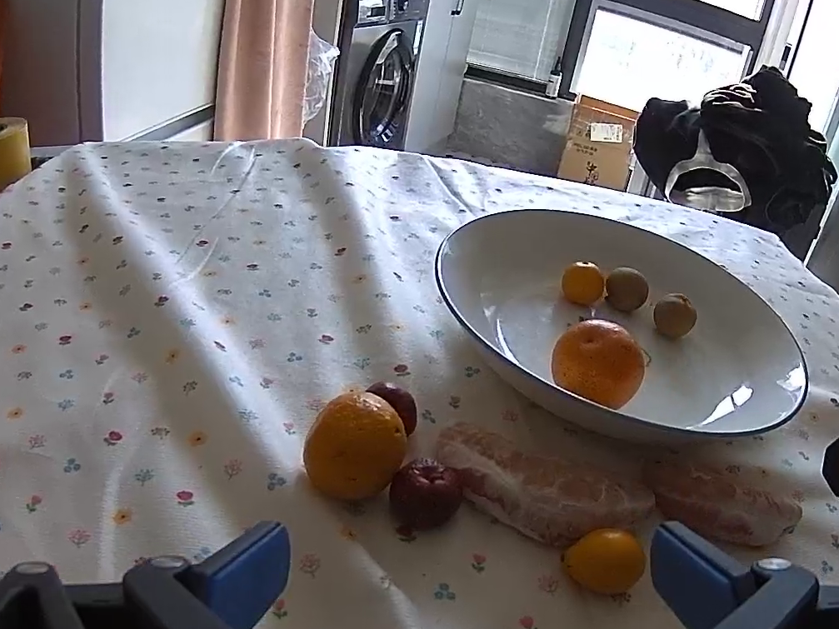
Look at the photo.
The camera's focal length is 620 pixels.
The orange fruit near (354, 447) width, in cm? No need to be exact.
Around 3cm.
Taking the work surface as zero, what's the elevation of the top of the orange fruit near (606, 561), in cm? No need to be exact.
Around 2cm.
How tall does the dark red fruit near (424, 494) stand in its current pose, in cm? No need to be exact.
Around 2cm.
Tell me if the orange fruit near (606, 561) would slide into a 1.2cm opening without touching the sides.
No.
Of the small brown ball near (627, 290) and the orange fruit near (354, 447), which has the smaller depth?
The orange fruit.
